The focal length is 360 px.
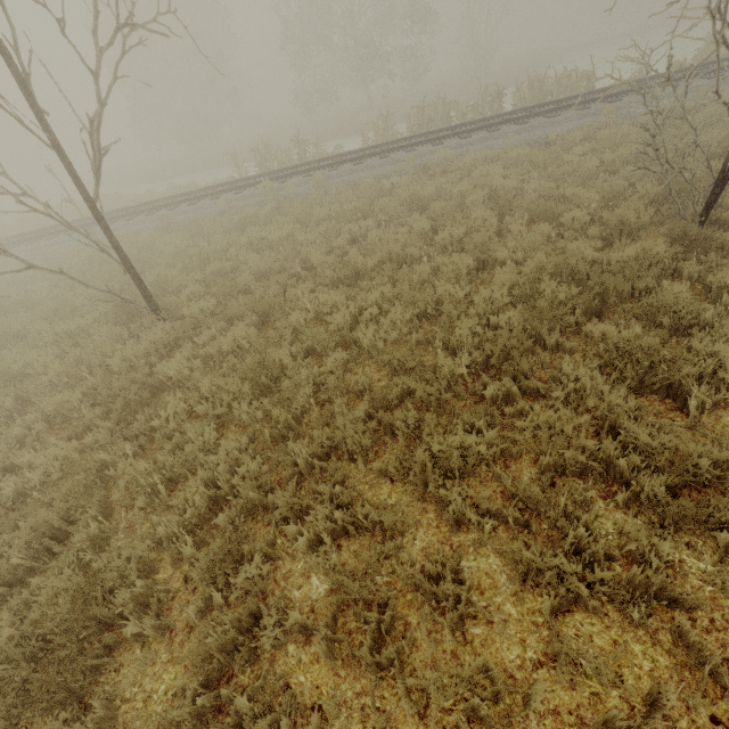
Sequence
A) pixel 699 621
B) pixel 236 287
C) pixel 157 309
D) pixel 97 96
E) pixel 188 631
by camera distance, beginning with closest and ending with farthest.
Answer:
pixel 699 621 → pixel 188 631 → pixel 97 96 → pixel 157 309 → pixel 236 287

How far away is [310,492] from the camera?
399 centimetres

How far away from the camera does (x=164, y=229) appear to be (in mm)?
13391

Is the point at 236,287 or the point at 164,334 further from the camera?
the point at 236,287

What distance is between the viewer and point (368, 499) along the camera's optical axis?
3773 mm

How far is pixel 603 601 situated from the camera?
2709 millimetres

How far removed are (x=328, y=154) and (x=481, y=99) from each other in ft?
25.8

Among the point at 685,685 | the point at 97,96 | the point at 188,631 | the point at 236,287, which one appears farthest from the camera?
the point at 236,287

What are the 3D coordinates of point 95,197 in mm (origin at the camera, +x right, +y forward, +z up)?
(-4726, 6395, 2927)

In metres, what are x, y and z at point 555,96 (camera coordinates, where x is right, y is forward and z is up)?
(8.42, 16.08, 11.83)

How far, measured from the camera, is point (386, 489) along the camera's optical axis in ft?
12.5

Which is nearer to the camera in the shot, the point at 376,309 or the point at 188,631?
the point at 188,631

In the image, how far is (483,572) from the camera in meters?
3.03

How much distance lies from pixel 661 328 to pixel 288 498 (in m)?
4.87

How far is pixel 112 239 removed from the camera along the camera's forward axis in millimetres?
6711

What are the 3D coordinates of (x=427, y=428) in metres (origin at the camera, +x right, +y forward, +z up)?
(0.62, 3.55, -0.63)

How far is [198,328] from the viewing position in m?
7.67

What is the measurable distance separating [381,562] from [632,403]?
112 inches

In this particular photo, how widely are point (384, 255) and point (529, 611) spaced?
6042 mm

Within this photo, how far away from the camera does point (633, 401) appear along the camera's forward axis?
3553mm

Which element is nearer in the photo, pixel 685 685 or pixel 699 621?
pixel 685 685
